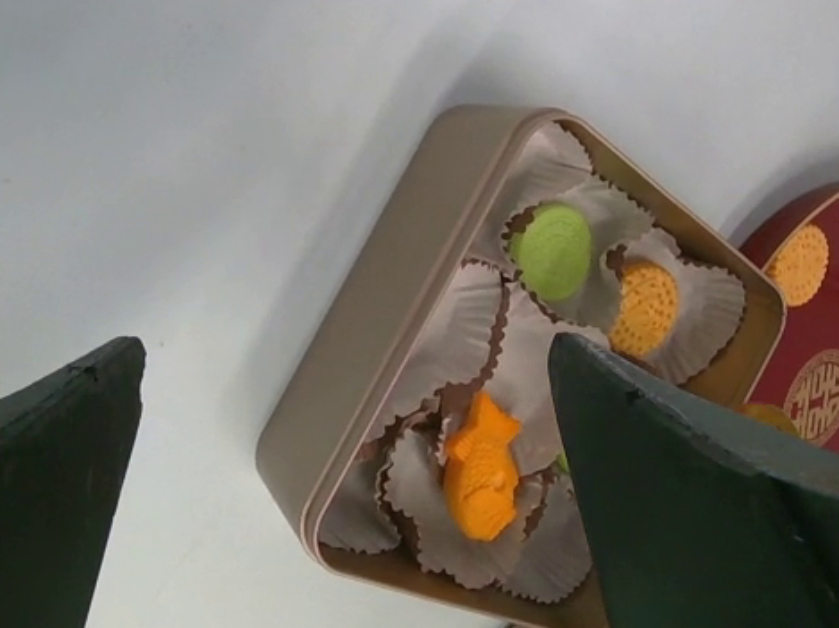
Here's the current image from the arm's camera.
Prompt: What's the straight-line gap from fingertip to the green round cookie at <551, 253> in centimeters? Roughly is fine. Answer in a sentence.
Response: It measures 19 centimeters.

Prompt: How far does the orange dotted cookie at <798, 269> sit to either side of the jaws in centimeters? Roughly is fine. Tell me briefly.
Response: From here, 25 centimeters to the right.

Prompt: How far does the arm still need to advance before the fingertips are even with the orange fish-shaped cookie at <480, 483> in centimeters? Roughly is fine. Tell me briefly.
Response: 4 centimeters or so.

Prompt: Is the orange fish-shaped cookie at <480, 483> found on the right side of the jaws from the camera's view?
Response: yes

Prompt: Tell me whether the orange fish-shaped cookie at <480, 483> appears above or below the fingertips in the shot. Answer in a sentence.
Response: The orange fish-shaped cookie at <480, 483> appears below the fingertips in the shot.

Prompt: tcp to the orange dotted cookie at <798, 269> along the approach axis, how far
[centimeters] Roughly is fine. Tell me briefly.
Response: Something like 16 centimeters.

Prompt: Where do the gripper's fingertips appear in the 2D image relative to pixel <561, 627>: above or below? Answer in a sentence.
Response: The gripper's fingertips appear above pixel <561, 627> in the 2D image.

